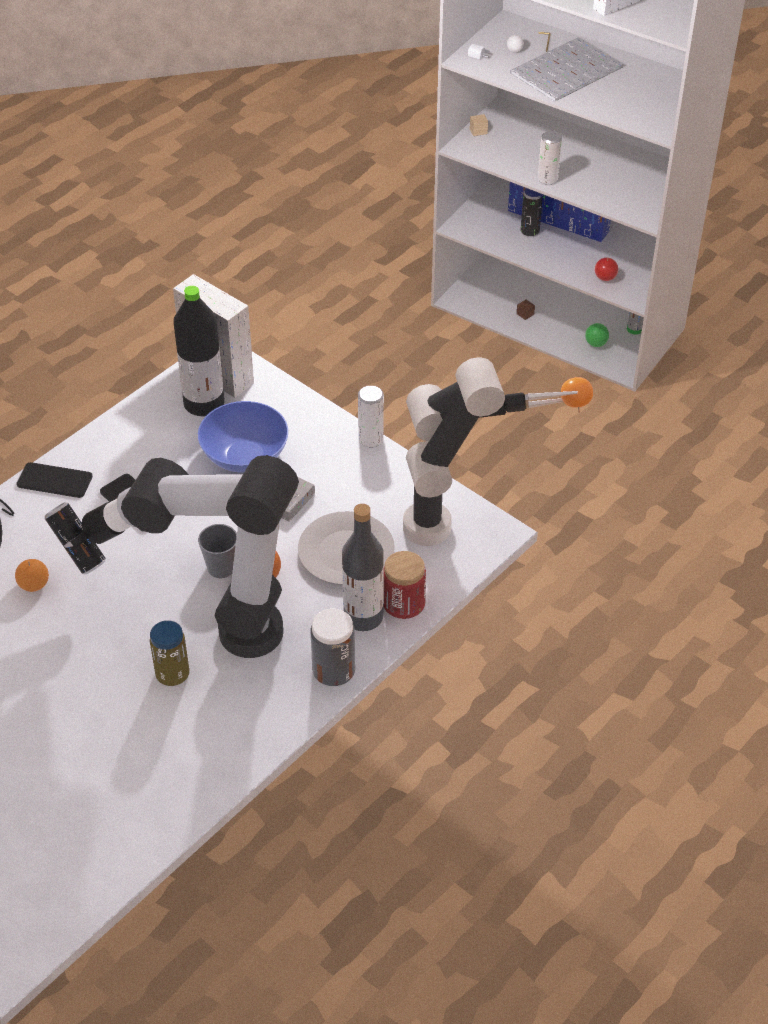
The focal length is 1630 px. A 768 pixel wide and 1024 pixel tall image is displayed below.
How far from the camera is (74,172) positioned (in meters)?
5.151

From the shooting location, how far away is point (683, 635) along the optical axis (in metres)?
3.917

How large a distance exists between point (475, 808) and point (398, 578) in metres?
0.797

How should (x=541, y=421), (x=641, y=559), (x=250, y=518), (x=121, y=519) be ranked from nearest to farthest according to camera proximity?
(x=250, y=518)
(x=121, y=519)
(x=641, y=559)
(x=541, y=421)

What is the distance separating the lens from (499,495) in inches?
166.24

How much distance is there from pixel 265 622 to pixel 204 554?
0.717ft

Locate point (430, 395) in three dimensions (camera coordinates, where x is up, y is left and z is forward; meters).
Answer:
(0.220, -0.088, 3.071)

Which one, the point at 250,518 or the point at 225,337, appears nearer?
the point at 250,518

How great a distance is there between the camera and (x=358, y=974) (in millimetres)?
3328

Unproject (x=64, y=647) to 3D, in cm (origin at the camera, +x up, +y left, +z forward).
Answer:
(-25.4, 59.9, 305.8)

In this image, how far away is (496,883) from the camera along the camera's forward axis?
346.8 centimetres

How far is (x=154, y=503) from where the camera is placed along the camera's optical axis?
2847 mm

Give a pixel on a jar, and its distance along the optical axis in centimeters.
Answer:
(333,647), 290.7 centimeters

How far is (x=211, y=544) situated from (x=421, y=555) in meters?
0.412

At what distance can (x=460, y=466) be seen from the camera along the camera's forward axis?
429.2cm

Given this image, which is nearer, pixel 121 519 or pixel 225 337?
pixel 121 519

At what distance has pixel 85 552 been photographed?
9.966 feet

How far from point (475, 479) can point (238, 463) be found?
103.9cm

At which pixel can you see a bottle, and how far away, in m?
[198,354], 3.341 m
